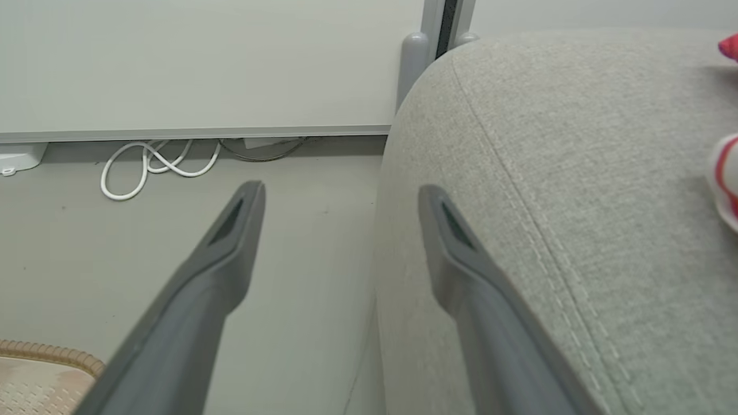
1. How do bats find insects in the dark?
Many bats use echolocation, making high-pitched calls and listening for the echoes.
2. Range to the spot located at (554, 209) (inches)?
approximately 6.3 inches
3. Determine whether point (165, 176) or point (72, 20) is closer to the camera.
point (72, 20)
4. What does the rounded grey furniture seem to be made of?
Grey woven fabric
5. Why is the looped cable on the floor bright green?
The looped cable on the floor is actually white, not green.
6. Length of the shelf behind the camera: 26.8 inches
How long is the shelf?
26.8 inches
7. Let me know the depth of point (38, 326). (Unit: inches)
approximately 18.0 inches
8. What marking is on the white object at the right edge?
It has a curved red stripe on it.
